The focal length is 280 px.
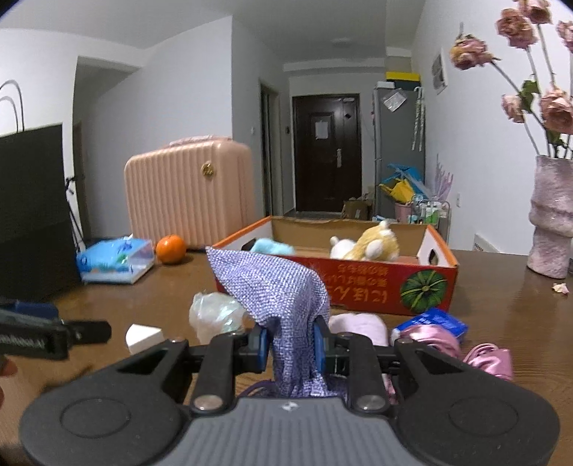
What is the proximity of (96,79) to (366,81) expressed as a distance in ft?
14.223

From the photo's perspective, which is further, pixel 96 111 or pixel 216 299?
pixel 96 111

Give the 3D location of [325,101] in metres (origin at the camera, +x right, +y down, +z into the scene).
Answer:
(0.656, -2.281, 4.385)

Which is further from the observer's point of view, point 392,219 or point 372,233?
point 392,219

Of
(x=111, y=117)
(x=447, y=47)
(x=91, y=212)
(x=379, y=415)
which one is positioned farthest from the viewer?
(x=91, y=212)

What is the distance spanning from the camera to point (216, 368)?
0.070m

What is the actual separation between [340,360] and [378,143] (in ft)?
9.831

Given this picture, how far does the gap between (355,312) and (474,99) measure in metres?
1.533

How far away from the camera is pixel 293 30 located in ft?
9.420

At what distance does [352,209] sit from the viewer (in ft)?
13.739

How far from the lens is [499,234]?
0.978 meters

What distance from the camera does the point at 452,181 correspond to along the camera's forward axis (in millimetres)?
1710

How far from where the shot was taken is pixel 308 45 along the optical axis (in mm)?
3366

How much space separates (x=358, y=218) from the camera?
415.6 cm

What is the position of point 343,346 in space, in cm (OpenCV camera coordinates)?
(2.1, 4.2, 9.5)

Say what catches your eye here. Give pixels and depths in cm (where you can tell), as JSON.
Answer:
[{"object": "red cardboard box", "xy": [365, 282], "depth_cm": 31.4}, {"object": "blue packet", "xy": [435, 321]}, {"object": "blue plush", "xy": [270, 246], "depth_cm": 35.5}, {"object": "purple knitted cloth", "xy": [275, 285], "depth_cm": 12.3}]

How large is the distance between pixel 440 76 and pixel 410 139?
100.3 centimetres

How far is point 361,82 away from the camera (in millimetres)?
4090
